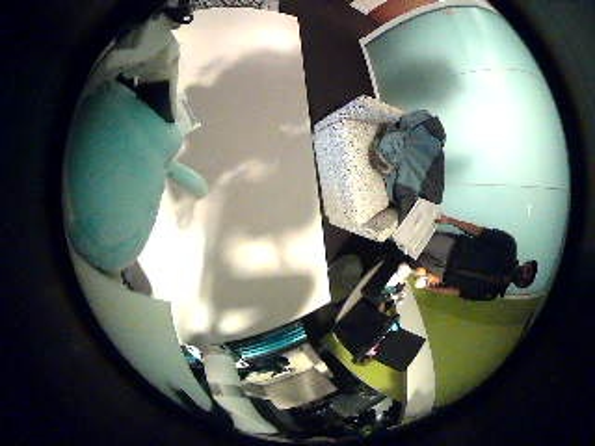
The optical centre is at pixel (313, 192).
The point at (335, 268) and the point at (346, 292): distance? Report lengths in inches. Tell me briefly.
Approximately 18.8 inches.
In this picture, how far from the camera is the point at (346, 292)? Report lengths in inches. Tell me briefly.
Approximately 55.2 inches.
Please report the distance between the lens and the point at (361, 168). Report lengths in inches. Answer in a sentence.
Its depth is about 31.7 inches.
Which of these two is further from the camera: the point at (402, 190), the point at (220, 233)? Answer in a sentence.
The point at (402, 190) is further.
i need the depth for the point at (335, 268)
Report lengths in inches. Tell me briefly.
About 50.8 inches from the camera.
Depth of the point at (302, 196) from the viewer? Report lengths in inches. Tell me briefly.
Roughly 10.1 inches.
